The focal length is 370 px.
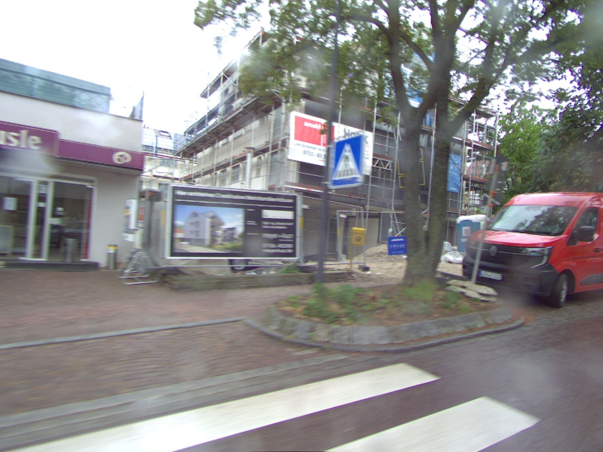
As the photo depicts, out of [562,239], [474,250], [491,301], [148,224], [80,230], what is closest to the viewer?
[491,301]

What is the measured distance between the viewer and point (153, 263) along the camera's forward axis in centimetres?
934

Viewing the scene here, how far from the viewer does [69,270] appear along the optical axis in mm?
9161

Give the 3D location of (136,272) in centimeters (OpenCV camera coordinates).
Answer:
(-424, 116, 948)

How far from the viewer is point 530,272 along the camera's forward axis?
7637mm

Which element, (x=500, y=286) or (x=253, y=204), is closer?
(x=500, y=286)

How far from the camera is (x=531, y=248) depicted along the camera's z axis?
7614 mm

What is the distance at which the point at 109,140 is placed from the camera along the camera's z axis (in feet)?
35.3

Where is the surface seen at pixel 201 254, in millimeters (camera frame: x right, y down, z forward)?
(-2340, 624, 8596)

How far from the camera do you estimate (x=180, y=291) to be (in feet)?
24.6

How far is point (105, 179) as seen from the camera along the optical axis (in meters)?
10.8

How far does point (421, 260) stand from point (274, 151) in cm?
1337

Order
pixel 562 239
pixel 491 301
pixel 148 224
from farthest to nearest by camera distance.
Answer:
pixel 148 224
pixel 562 239
pixel 491 301

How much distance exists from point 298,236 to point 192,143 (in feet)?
71.5

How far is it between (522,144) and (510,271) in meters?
20.1

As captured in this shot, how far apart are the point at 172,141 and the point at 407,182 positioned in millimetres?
28805

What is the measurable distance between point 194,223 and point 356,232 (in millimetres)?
4402

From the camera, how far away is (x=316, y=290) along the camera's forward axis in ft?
19.1

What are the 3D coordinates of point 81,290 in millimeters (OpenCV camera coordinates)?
(-4248, 1191, 7065)

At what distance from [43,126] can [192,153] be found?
24.1 m

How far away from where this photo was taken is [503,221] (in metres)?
8.04

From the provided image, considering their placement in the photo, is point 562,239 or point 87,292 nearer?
point 87,292
